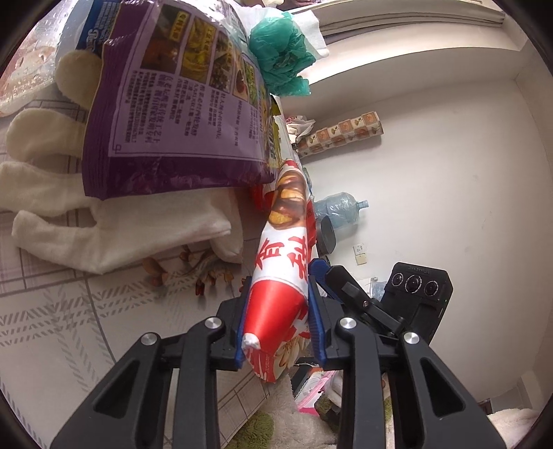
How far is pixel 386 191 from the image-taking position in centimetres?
152.6

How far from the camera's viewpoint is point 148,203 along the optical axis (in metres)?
0.10

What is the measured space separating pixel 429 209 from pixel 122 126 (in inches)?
72.33

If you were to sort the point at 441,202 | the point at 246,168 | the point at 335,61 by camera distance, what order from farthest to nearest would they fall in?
the point at 441,202 > the point at 335,61 > the point at 246,168

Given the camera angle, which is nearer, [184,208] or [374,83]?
[184,208]

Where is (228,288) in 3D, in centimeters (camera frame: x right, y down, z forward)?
(-3.8, 4.4, 16.2)

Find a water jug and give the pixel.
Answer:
(339, 207)

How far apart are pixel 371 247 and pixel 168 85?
5.930 ft

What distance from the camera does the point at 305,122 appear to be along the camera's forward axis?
55.83 inches

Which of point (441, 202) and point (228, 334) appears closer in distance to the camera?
point (228, 334)

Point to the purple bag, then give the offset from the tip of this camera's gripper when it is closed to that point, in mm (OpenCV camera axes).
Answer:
[173, 104], offset (-48, -94, -54)

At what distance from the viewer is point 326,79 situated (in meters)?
1.06

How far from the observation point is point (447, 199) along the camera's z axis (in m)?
1.27

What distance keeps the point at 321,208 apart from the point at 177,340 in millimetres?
1566

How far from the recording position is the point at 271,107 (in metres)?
0.17

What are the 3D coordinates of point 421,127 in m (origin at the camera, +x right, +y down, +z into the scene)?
(1.174, -0.848, 1.278)

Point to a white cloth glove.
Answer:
(69, 207)

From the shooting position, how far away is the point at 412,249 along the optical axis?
1.49m

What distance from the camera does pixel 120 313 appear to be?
85 millimetres

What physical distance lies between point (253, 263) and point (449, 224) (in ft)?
5.89
